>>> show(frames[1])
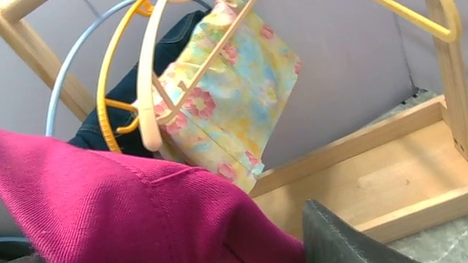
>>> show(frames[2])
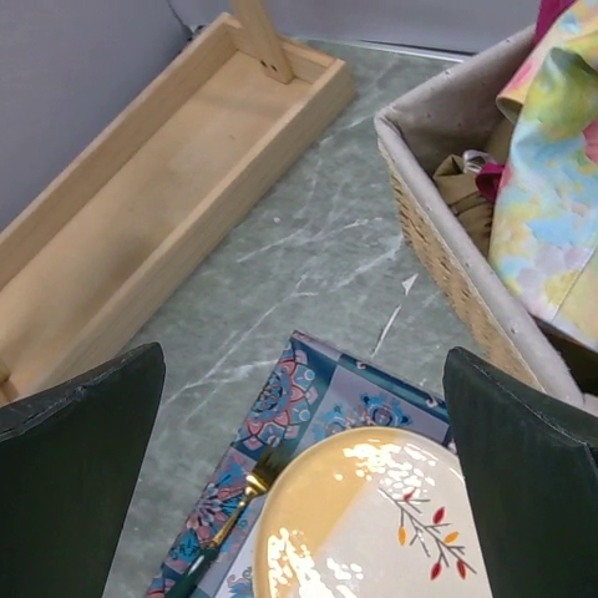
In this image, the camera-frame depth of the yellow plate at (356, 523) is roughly 40.4 cm.
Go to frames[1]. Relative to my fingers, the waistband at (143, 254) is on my left.
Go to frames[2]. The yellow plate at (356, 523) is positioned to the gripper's right.
